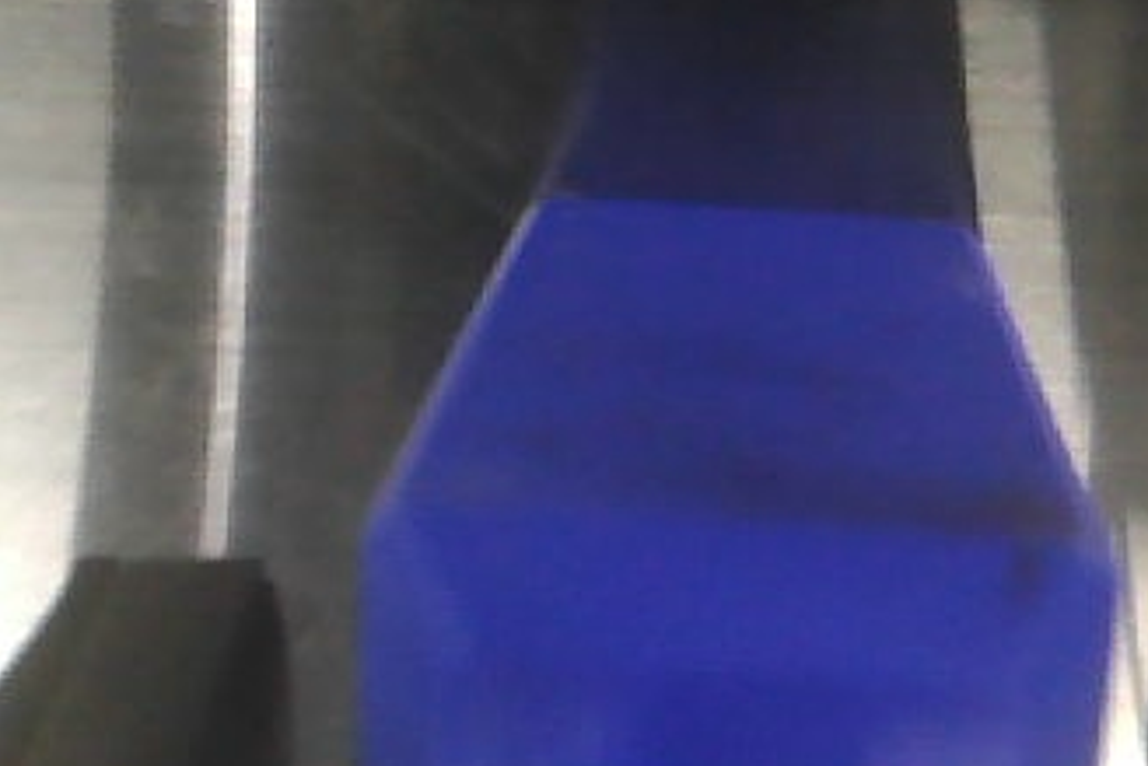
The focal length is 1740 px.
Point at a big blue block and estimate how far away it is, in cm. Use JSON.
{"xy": [740, 585], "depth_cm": 10.0}
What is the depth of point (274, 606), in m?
0.106
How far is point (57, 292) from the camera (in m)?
0.175
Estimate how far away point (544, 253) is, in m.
0.153
